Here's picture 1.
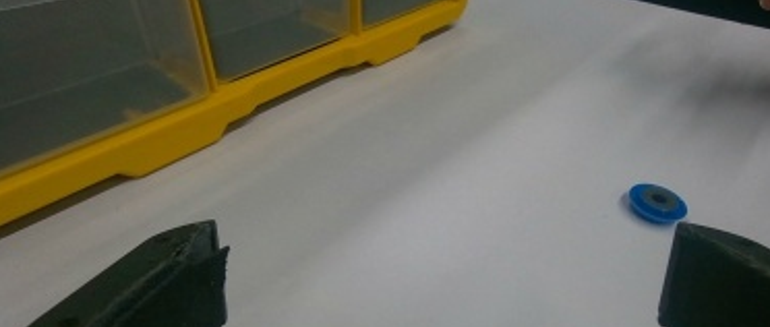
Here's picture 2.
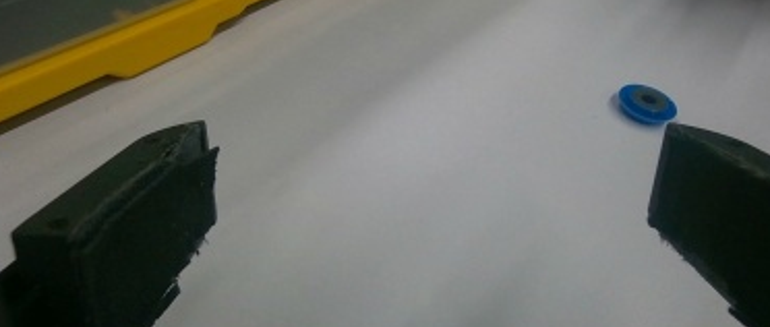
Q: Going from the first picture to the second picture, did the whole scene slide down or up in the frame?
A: up
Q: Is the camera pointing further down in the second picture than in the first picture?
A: yes
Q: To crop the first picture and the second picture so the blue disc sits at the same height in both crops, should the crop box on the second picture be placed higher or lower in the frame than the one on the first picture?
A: higher
